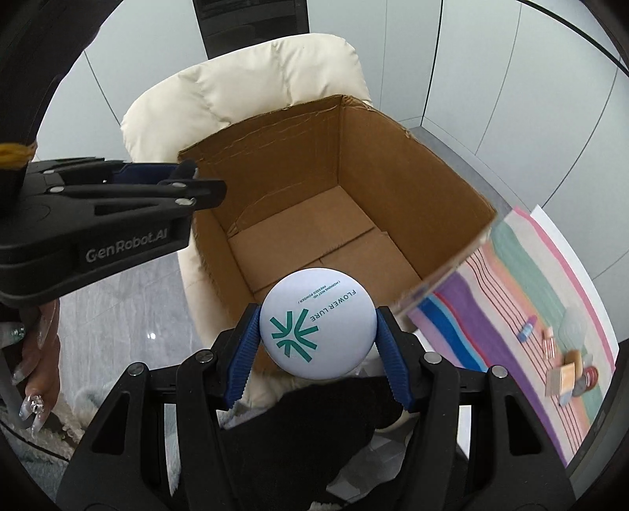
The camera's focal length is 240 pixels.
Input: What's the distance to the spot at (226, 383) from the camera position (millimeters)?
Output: 64 mm
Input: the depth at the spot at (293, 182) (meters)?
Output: 0.449 m
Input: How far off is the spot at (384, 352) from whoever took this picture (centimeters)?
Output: 9.5 cm
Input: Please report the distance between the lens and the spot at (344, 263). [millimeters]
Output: 416 mm
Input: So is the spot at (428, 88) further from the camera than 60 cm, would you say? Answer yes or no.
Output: yes
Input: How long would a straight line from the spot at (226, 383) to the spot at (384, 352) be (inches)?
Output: 2.6 in
